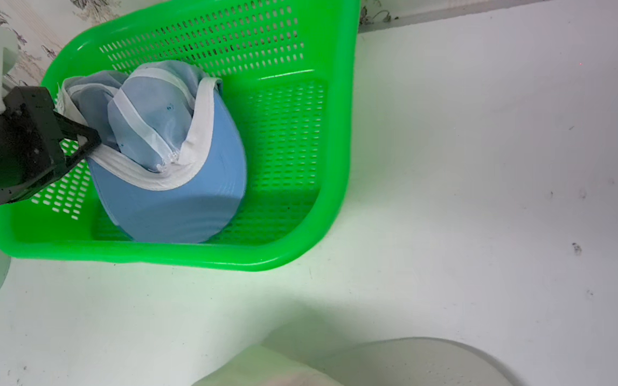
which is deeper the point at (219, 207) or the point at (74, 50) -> The point at (74, 50).
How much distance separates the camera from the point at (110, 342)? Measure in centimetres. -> 34.5cm.
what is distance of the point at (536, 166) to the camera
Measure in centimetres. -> 31.6cm.
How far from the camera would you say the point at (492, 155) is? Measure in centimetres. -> 32.7cm.
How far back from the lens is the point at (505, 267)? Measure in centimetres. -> 29.0cm.
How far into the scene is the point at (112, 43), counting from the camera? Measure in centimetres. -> 40.9cm.
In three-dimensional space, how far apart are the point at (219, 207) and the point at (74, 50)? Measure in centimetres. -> 26.8cm.
